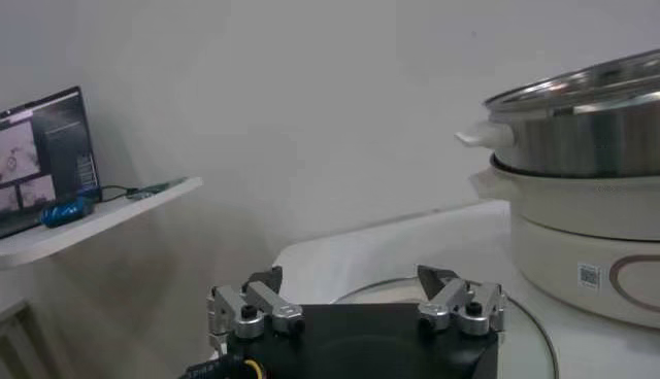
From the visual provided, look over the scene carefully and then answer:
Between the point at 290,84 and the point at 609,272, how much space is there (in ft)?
1.970

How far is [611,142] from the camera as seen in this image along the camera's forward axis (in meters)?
0.261

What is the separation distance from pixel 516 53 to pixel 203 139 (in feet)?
2.160

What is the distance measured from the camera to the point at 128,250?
0.866 metres

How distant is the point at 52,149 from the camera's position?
0.753 metres

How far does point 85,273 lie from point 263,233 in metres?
0.537

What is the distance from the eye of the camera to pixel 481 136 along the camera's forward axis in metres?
0.357

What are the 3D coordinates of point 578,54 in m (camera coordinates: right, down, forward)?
(0.440, -0.249, 0.602)

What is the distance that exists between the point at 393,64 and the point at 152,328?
2.976 feet

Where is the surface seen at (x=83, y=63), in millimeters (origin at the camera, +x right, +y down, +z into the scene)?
(-570, -294, 763)

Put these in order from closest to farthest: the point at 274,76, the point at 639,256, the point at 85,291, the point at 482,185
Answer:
the point at 639,256 < the point at 482,185 < the point at 274,76 < the point at 85,291

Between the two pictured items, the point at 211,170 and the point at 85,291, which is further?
the point at 85,291

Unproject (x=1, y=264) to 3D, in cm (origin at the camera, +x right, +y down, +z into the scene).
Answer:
(-35.5, 7.7, 36.0)

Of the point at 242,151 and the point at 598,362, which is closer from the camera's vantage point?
the point at 598,362

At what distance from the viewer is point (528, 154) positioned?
1.077 ft

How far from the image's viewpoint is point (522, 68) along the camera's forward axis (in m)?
0.624

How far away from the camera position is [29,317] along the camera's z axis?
0.980 m

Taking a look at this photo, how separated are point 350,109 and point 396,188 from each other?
0.192 metres

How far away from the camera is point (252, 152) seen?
0.749m

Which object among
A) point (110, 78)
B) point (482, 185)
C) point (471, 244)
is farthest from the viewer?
point (110, 78)

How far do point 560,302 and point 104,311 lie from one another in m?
1.067

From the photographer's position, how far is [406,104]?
2.212 feet

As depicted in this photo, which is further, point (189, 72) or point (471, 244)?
point (189, 72)
